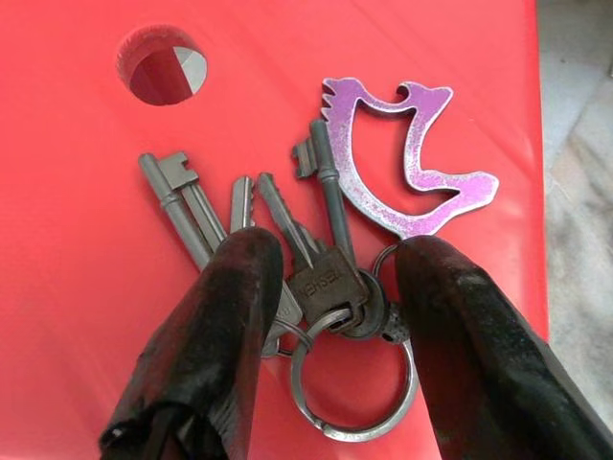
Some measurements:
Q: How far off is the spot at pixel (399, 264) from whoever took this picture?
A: Roughly 98 millimetres from the viewpoint.
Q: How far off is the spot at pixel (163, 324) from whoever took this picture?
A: Roughly 63 millimetres from the viewpoint.
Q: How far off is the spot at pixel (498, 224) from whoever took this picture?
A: Roughly 114 millimetres from the viewpoint.
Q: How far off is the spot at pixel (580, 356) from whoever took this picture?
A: Roughly 500 millimetres from the viewpoint.
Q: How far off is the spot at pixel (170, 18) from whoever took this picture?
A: Roughly 134 millimetres from the viewpoint.
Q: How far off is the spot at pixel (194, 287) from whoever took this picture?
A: Roughly 69 millimetres from the viewpoint.
